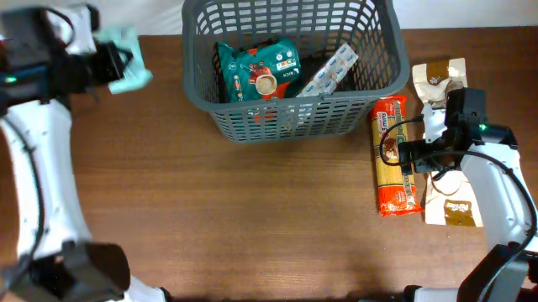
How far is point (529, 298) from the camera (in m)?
0.446
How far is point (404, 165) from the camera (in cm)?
77.6
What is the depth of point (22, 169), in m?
0.429
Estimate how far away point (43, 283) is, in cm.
45.2
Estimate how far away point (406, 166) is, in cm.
77.5
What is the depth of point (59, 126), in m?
0.470
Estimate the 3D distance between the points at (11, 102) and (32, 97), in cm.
2.4
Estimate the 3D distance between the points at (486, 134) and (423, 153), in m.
0.190
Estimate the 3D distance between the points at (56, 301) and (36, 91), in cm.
24.6
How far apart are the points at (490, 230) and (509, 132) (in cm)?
17.4
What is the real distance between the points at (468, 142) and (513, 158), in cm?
6.0
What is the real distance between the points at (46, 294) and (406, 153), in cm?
64.7
